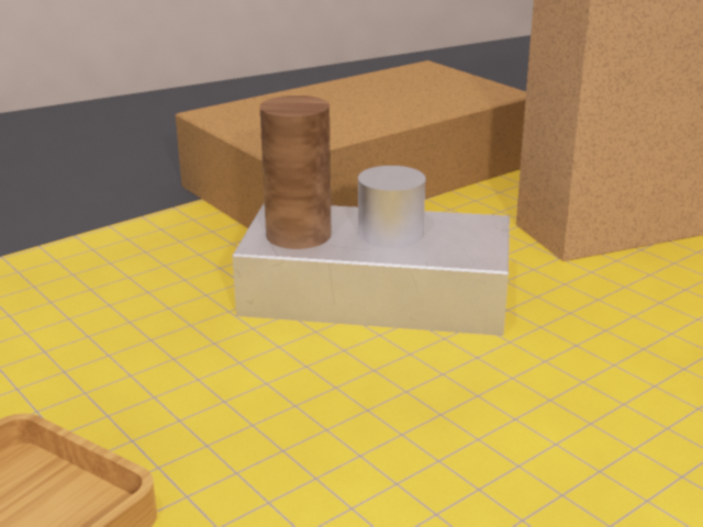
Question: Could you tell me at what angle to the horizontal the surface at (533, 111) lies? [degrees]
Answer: 90

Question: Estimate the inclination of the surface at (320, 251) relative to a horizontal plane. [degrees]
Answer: 1

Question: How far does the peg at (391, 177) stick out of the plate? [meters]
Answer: 0.020

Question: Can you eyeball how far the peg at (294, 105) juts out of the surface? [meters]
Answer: 0.046

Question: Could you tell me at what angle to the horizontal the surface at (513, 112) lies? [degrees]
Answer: 90

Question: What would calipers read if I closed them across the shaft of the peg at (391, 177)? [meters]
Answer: 0.022

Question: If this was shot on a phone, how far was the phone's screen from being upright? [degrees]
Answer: 27

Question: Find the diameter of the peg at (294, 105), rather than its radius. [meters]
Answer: 0.022

